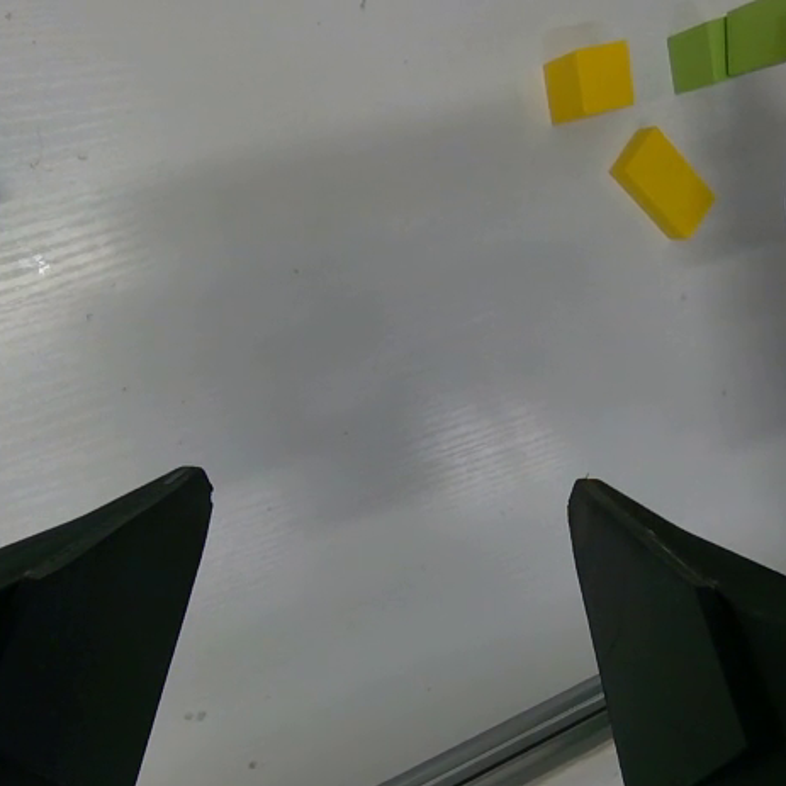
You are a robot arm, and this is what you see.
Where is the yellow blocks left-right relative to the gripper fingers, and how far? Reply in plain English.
Around 76 millimetres to the right.
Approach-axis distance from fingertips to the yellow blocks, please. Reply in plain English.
192 millimetres from the fingertips.
